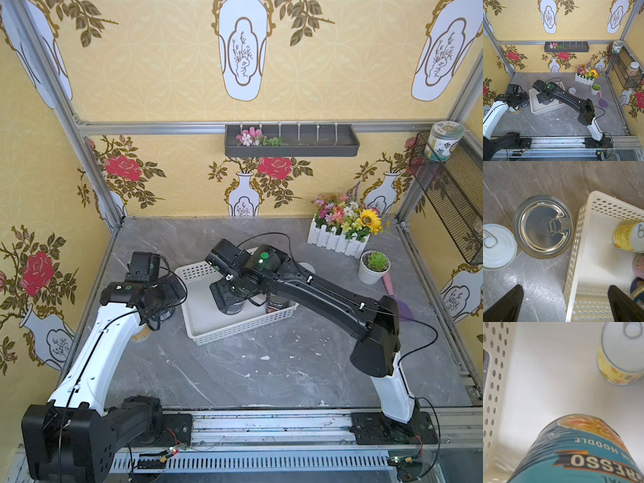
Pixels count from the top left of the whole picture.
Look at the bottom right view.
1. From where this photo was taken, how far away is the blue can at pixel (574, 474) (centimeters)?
~6.7 centimeters
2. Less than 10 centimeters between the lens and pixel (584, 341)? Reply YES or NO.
NO
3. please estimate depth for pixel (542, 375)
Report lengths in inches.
~11.4 inches
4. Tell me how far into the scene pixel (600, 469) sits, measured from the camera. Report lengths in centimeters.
~7.2 centimeters
